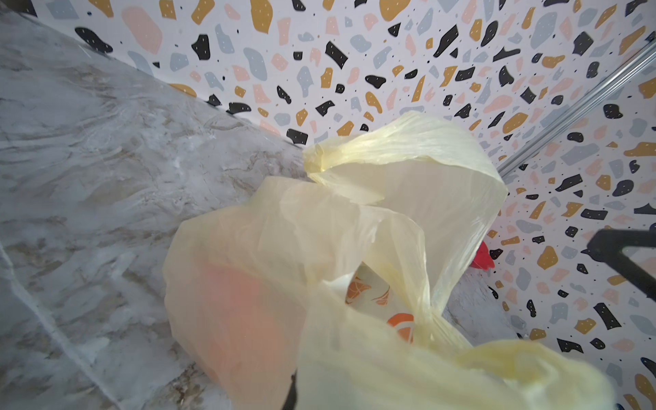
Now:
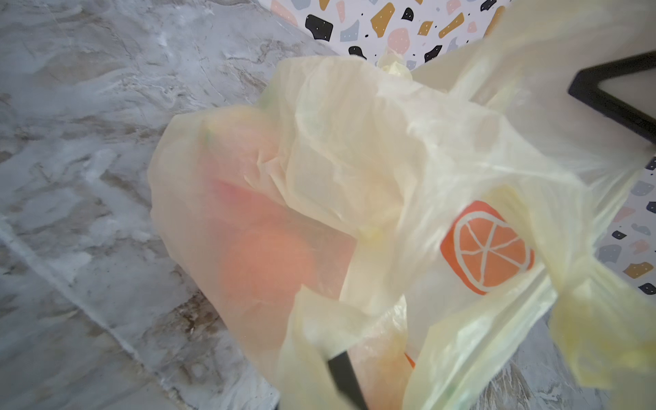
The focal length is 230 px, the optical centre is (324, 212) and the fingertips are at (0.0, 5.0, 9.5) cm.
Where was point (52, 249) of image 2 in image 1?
[81, 336]
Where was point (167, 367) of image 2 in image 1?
out of view
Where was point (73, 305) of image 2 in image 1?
[92, 383]
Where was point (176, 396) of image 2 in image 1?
out of view
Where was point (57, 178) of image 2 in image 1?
[91, 278]
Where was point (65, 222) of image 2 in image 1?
[92, 313]
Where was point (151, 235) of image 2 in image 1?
[156, 320]
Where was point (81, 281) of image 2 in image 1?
[100, 361]
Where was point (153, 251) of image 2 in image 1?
[156, 333]
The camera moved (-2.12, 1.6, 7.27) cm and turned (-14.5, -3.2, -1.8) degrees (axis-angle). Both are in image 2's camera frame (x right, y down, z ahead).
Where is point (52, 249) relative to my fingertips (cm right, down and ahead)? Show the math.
Match in image 1: (81, 336)
Lens distortion: small
With the camera's turn undone = (81, 336) rotated by (14.5, 3.2, 1.8) degrees = (123, 258)
Disparity in x = 123 − 52 = 71 px
Pixels from centre = 123 − 324 = -201 px
Depth = (focal length × move right − pixels from centre × move ahead) / disparity = (230 × (-2.12) − (-201) × 7.27) / 71 = (-487.6 − (-1461.27)) / 71 = 973.67 / 71 = 13.7 cm
Right of the camera ≈ -16.2 cm
Down from the camera ≈ 2.0 cm
From the fingertips = (right, down, depth) − fingertips = (-16.2, 2.0, 13.7) − (0.0, 5.0, 9.5) = (-16.2, -3.0, 4.2) cm
Would closing now pinch that exact spot? no
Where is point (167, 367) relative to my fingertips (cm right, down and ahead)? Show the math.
Match in image 1: out of view, so can't triangulate
Estimated depth ≈ 14.5 cm
Right of the camera ≈ -9.9 cm
Down from the camera ≈ 9.1 cm
From the fingertips = (right, down, depth) − fingertips = (-9.9, 9.1, 14.5) − (0.0, 5.0, 9.5) = (-9.9, 4.1, 5.0) cm
Would closing now pinch that exact spot? no
